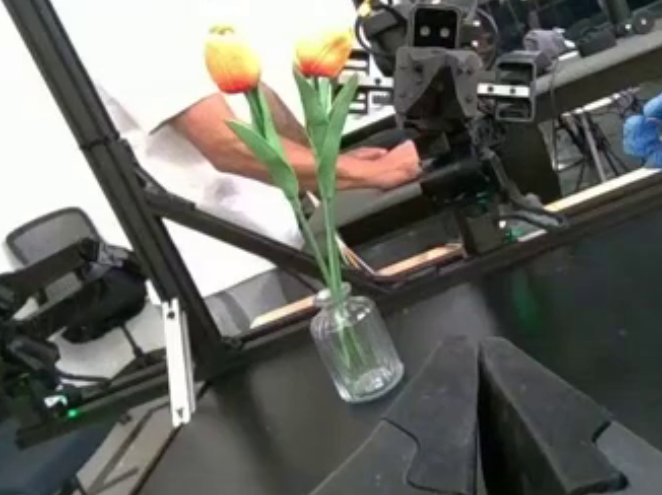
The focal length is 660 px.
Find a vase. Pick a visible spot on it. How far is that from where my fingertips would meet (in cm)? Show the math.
Where the fingertips would meet: pixel (489, 365), depth ≈ 10.9 cm
Vase: pixel (352, 335), depth ≈ 55.5 cm
Ahead = object depth - fingertip depth = 55.5 - 10.9 = 44.6 cm
Right of the fingertips ≈ -7.2 cm
Down from the fingertips ≈ 5.1 cm
Distance = √(ahead² + right² + down²) = √(44.6² + (-7.2)² + 5.1²) = 45.5 cm
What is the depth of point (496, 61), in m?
0.590
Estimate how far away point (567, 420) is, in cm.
7.5
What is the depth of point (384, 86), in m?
0.572
